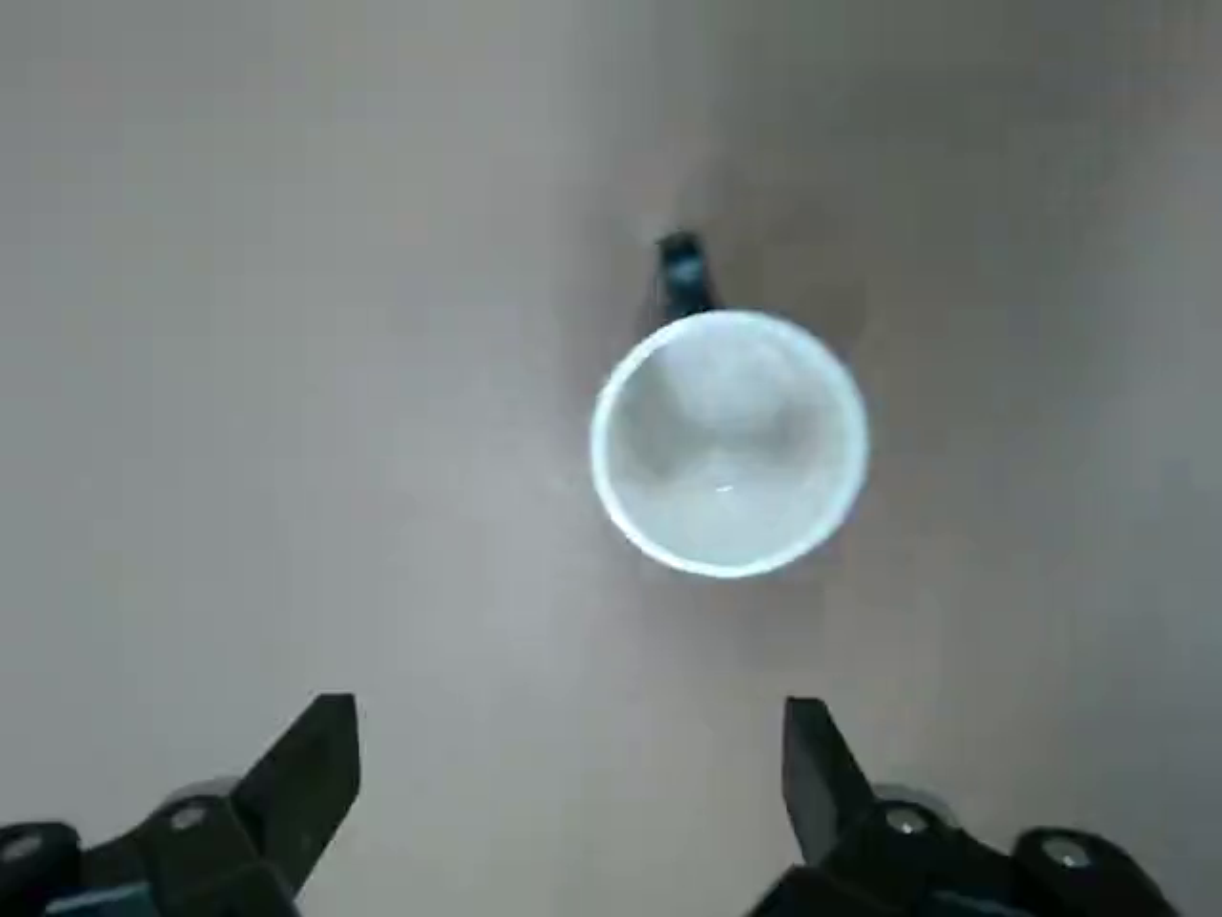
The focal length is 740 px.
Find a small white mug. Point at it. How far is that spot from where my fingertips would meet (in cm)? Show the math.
Where the fingertips would meet: at (575, 709), depth ≈ 15.6 cm
Small white mug: at (728, 428), depth ≈ 34.0 cm
Ahead = object depth - fingertip depth = 34.0 - 15.6 = 18.4 cm
Right of the fingertips ≈ 6.1 cm
Down from the fingertips ≈ -6.9 cm
Straight-line distance = sqrt(ahead^2 + right^2 + down^2) = sqrt(18.4^2 + 6.1^2 + (-6.9)^2) = 20.6 cm
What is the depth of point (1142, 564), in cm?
34.6
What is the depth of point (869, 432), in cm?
33.9
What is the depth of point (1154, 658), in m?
0.356
